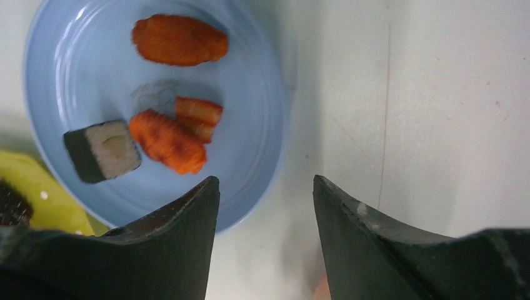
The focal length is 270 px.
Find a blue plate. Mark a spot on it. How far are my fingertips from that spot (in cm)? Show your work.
Where the fingertips would meet: pixel (266, 182), depth ≈ 14.9 cm
Blue plate: pixel (92, 82), depth ≈ 21.5 cm
Ahead = object depth - fingertip depth = 21.5 - 14.9 = 6.6 cm
Right of the fingertips ≈ -14.0 cm
Down from the fingertips ≈ -7.2 cm
Total distance = sqrt(ahead^2 + right^2 + down^2) = sqrt(6.6^2 + (-14.0)^2 + (-7.2)^2) = 17.1 cm
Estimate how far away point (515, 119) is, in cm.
16.9
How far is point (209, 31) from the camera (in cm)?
17.6
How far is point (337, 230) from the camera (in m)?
0.099
